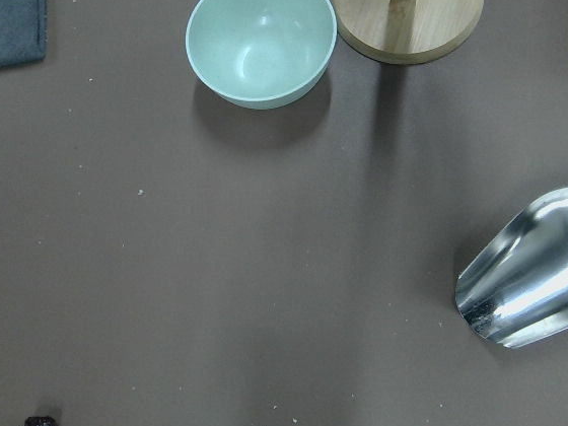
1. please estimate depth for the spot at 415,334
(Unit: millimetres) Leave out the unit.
385
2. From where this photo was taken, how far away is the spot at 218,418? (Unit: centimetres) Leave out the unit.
39.2
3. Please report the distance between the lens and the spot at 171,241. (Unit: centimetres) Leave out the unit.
43.3
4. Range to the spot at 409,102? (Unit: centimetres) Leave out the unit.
43.3
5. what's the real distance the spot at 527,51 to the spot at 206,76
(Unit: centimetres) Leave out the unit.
29.9
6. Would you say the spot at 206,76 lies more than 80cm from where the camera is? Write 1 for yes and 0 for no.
0
